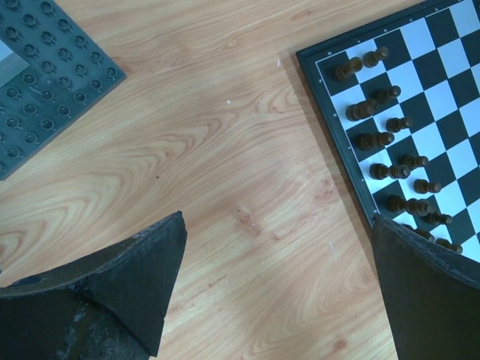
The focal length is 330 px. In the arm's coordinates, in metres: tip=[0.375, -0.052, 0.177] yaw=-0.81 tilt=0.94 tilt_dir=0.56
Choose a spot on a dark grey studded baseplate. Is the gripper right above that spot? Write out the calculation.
Dark grey studded baseplate: pixel (13, 118)
Going straight down, the gripper lands at: (231, 204)
Offset right in the picture ≈ -0.170 m
Offset up in the picture ≈ 0.067 m
Picture right, in the arm's axes = (cos(yaw), sin(yaw)) = (cos(-0.81), sin(-0.81)) = (0.689, -0.724)
Picture up, in the arm's axes = (-sin(yaw), cos(yaw)) = (0.724, 0.689)
Move = offset right * picture right + offset up * picture up = -0.170 * (0.689, -0.724) + 0.067 * (0.724, 0.689) = (-0.069, 0.169) m
New position = tip + move = (0.375, -0.052) + (-0.069, 0.169) = (0.306, 0.117) m
Distance to move = sqrt((-0.069)^2 + 0.169^2) = 0.183 m
Lined up (within 0.02 m)? 0.183 >= 0.02, so no
